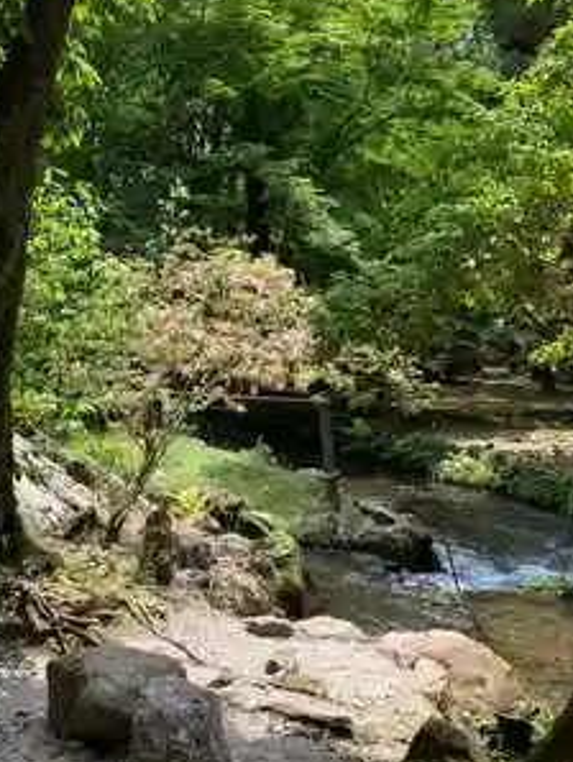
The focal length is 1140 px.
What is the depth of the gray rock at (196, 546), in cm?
768.4
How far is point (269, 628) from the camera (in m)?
6.78
